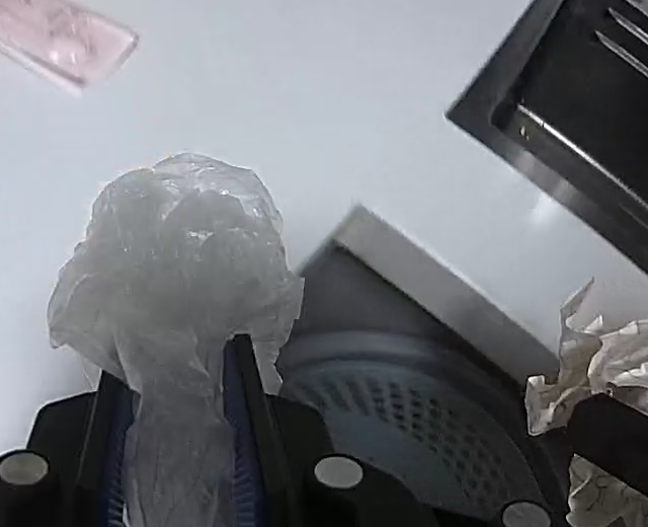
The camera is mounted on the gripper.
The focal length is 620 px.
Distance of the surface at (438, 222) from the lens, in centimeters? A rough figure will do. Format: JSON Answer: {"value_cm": 32}
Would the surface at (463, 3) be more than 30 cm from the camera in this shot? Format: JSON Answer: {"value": true}
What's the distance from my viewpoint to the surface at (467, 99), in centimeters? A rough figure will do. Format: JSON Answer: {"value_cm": 38}
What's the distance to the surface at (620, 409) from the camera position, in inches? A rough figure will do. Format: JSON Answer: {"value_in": 6}
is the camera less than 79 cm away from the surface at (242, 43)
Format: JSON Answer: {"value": true}
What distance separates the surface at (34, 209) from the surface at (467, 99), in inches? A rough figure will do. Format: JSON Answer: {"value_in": 10}
